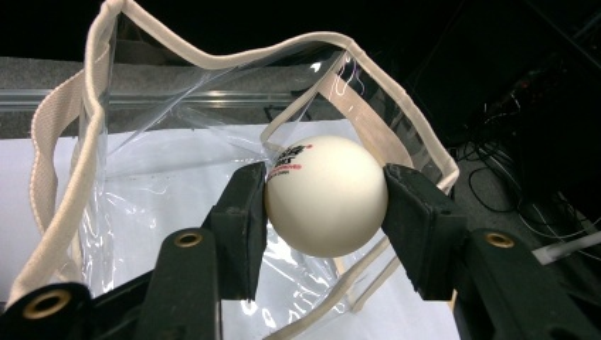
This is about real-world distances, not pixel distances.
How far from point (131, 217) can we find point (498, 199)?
64.77 inches

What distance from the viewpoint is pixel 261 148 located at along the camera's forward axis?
404 millimetres

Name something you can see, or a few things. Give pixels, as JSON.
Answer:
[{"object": "clear plastic bag", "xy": [213, 176]}]

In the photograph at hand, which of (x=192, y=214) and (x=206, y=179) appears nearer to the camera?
(x=192, y=214)

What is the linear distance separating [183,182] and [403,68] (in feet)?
4.237

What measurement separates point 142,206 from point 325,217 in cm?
29.5

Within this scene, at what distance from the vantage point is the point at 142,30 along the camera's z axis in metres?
0.206

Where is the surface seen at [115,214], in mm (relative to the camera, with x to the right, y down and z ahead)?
(-187, 46, 311)

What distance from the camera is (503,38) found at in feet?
3.920

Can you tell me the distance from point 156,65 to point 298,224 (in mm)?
210

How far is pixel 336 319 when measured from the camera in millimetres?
321

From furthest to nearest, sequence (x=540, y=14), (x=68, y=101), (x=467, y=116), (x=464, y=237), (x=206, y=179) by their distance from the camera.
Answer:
(x=467, y=116) → (x=540, y=14) → (x=206, y=179) → (x=68, y=101) → (x=464, y=237)

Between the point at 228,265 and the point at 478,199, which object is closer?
the point at 228,265

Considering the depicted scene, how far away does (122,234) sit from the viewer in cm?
30.3

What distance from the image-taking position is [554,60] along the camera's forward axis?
139.7 centimetres

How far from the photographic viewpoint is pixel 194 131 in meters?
0.390

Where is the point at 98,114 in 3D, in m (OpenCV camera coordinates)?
(-0.085, -0.024, 0.130)

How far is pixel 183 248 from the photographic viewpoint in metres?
0.065
